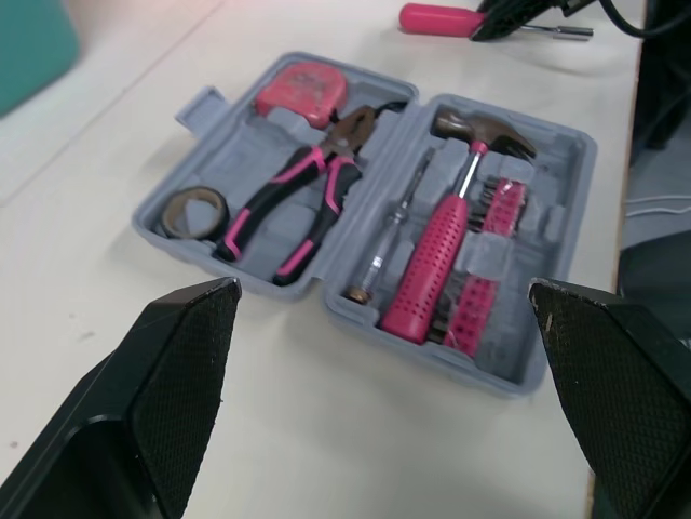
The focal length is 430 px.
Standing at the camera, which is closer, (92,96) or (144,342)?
(144,342)

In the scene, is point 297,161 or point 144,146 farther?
point 144,146

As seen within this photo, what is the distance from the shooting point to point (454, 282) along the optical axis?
0.780 ft

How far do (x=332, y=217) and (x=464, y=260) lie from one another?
0.082m

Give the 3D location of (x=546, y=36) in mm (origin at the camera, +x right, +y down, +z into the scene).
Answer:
(183, -204, 388)

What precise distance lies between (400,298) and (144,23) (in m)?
0.396

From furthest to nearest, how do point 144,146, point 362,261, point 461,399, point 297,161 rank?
point 144,146
point 297,161
point 362,261
point 461,399

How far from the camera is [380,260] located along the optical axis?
0.246 m

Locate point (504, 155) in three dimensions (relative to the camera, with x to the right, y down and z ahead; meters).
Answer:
(0.107, -0.070, 0.290)

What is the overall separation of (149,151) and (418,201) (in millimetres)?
204

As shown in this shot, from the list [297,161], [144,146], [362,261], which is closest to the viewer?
[362,261]

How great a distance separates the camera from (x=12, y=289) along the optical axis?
257 mm

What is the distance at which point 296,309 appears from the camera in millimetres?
242

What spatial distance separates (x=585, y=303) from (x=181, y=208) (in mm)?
249

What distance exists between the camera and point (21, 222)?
0.285m

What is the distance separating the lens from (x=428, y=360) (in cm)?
20.8

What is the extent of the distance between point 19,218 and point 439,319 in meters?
0.287

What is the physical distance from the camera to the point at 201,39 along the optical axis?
0.401 metres

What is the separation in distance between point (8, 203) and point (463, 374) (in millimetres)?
323

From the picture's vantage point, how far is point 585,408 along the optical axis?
7.9cm

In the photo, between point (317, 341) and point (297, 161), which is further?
point (297, 161)

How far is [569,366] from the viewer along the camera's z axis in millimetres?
85

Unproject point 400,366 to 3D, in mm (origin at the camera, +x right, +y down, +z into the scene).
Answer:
(27, 57, 223)
